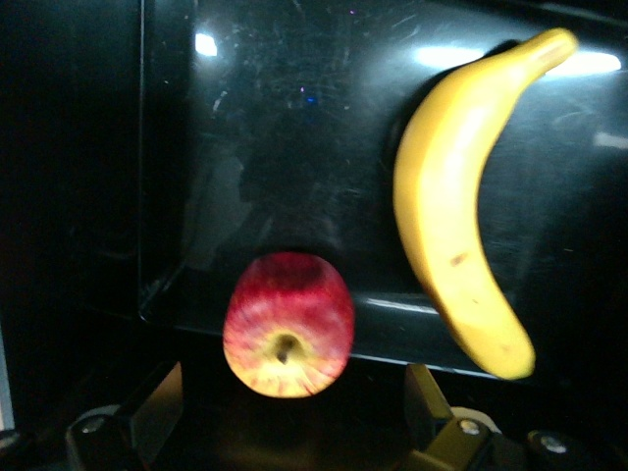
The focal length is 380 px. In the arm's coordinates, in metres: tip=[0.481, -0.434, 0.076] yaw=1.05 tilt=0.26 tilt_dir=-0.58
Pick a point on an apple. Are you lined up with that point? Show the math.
Apple: at (287, 323)
Going straight down, the gripper lands at: (295, 363)
Offset right in the image ≈ -0.002 m
Offset up in the image ≈ 0.021 m
Image right, in the arm's axes = (cos(yaw), sin(yaw)) = (cos(1.05), sin(1.05)) = (0.498, 0.867)
Image up, in the arm's axes = (-sin(yaw), cos(yaw)) = (-0.867, 0.498)
Move = offset right × image right + offset up × image up = -0.002 × (0.498, 0.867) + 0.021 × (-0.867, 0.498) = (-0.019, 0.009) m
Target = tip + move = (0.481, -0.434) + (-0.019, 0.009) = (0.462, -0.425) m
Distance to move = √((-0.019)² + 0.009²) = 0.021 m
Lined up (within 0.02 m)? 0.021 ≥ 0.02, so no
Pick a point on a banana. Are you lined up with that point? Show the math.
Banana: at (451, 196)
Going straight down, the gripper lands at: (295, 363)
Offset right in the image ≈ 0.076 m
Offset up in the image ≈ 0.070 m
Image right, in the arm's axes = (cos(yaw), sin(yaw)) = (cos(1.05), sin(1.05)) = (0.498, 0.867)
Image up, in the arm's axes = (-sin(yaw), cos(yaw)) = (-0.867, 0.498)
Move = offset right × image right + offset up × image up = 0.076 × (0.498, 0.867) + 0.070 × (-0.867, 0.498) = (-0.023, 0.101) m
Target = tip + move = (0.481, -0.434) + (-0.023, 0.101) = (0.458, -0.333) m
Distance to move = √((-0.023)² + 0.101²) = 0.104 m
Lined up (within 0.02 m)? 0.104 ≥ 0.02, so no
